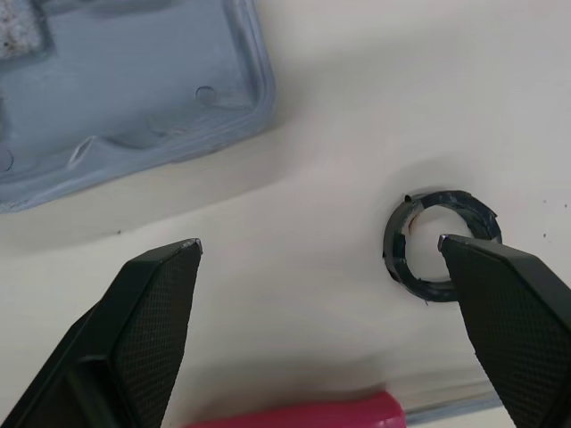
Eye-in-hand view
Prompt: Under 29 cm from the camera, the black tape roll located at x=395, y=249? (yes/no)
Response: yes

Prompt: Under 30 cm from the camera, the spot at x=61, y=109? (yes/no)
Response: yes

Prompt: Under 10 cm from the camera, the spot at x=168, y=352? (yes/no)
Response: yes

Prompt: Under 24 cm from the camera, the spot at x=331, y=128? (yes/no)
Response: yes

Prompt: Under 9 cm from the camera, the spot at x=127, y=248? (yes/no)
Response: no

